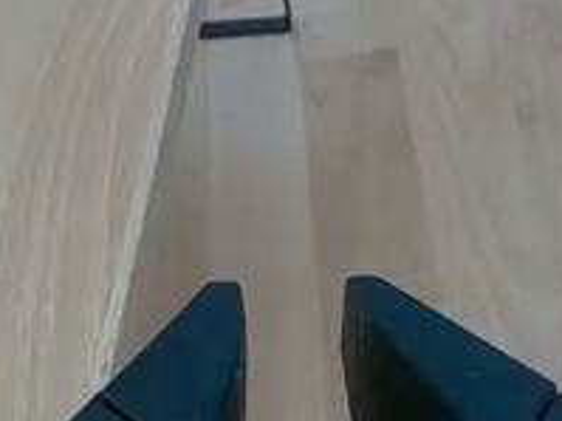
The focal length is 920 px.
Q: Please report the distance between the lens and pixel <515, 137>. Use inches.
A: 16.3 inches
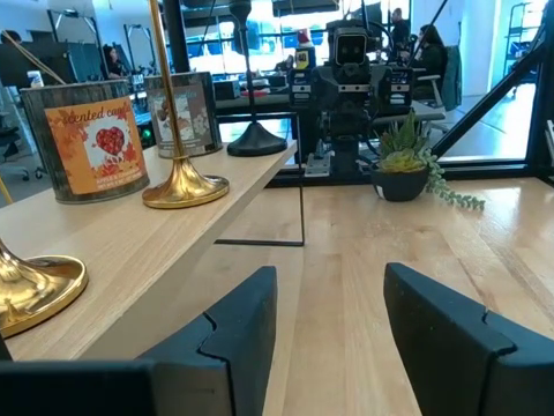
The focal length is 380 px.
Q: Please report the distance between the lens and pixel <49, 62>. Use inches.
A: 170.6 inches
